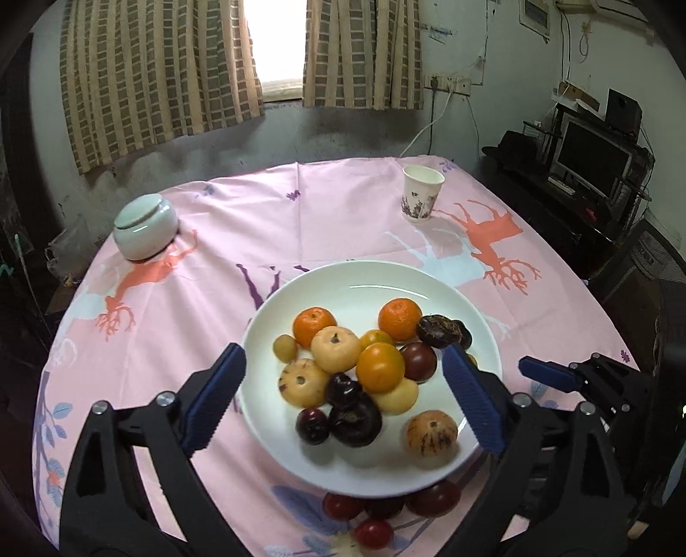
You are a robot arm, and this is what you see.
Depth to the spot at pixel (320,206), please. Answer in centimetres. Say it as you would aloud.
forty-seven centimetres
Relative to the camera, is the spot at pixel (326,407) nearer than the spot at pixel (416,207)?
yes
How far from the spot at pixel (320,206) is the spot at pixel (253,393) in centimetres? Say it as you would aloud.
thirty-five centimetres
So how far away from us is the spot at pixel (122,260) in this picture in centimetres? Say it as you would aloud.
thirty-eight centimetres
